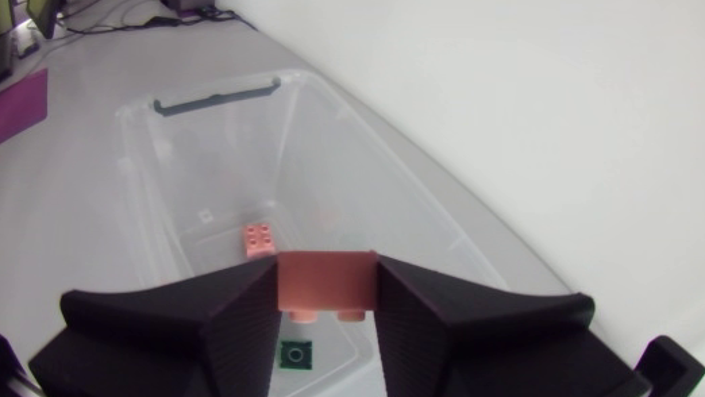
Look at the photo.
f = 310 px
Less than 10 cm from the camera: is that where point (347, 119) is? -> No.
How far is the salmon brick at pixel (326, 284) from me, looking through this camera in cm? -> 10.2 cm.
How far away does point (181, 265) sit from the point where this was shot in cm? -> 29.7 cm.
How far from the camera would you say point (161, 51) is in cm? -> 54.2 cm.
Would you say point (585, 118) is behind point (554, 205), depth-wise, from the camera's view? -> No.
